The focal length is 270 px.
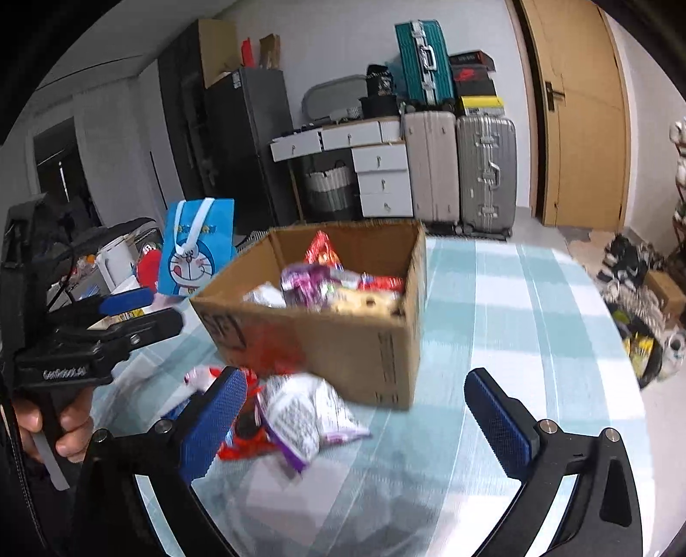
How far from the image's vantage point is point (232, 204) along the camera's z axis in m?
0.578

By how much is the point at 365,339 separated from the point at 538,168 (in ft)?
7.118

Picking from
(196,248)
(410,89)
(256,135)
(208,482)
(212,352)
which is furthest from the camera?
(256,135)

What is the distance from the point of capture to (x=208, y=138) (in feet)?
6.710

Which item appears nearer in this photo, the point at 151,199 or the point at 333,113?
the point at 333,113

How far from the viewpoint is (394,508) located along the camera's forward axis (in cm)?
12.6

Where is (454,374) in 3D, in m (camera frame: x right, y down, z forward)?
(0.103, 0.087, 0.217)

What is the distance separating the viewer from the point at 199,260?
0.593 m

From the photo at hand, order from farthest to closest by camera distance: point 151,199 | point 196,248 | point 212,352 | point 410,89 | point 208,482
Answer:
point 151,199 → point 410,89 → point 196,248 → point 212,352 → point 208,482

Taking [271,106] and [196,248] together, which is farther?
[271,106]

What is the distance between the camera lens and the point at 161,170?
2.480m

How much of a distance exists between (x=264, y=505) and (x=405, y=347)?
0.528ft

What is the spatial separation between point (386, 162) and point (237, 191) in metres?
1.375

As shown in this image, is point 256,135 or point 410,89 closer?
point 410,89

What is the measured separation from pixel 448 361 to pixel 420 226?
13.6 centimetres

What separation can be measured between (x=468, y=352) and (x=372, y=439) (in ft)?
0.420

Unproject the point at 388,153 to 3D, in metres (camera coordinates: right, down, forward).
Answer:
(0.280, -0.797, 1.536)

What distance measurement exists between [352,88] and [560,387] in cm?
225.0

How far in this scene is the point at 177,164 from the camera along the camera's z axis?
7.790 ft

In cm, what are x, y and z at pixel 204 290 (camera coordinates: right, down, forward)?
(-13.6, 1.0, 23.6)

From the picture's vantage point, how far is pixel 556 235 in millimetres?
1391

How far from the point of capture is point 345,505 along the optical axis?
134mm

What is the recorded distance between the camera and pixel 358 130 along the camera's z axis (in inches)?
60.45
